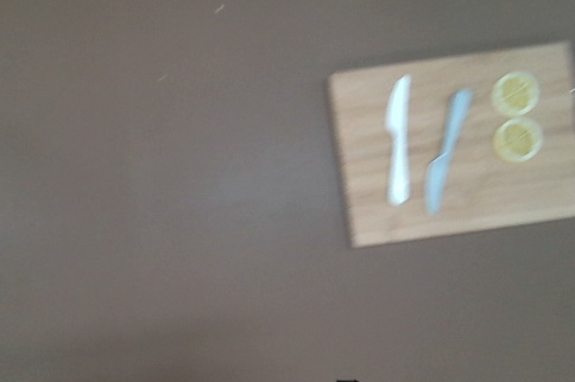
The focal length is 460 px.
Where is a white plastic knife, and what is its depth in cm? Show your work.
Pixel: (398, 191)
Opposite edges: (396, 204), (398, 80)
Size in the image = √((398 − 396)² + (204 − 80)²) = 124 px
True size ≈ 17.0 cm
Depth = focal length × true size / size in the image = 460 × 17.0 / 124 = 63.1 cm
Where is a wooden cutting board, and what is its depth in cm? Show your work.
Pixel: (491, 191)
Opposite edges: (450, 57), (474, 230)
Size in the image = √((474 − 450)² + (230 − 57)²) = 175 px
True size ≈ 23.9 cm
Depth = focal length × true size / size in the image = 460 × 23.9 / 175 = 62.8 cm
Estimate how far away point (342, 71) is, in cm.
62.5
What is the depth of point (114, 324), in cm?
62.7
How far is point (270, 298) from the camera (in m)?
0.627
